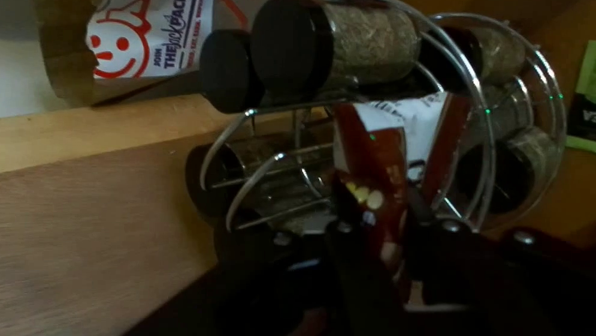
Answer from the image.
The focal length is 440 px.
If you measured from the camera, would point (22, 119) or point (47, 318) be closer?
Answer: Point (47, 318).
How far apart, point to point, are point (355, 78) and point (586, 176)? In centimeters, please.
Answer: 22.3 centimeters.
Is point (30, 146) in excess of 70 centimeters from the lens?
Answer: No.
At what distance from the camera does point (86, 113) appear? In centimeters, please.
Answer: 32.2 centimeters.
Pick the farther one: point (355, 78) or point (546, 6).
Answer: Point (546, 6).
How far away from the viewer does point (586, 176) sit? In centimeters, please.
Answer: 33.1 centimeters.
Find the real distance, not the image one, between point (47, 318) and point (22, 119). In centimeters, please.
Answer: 13.4 centimeters.
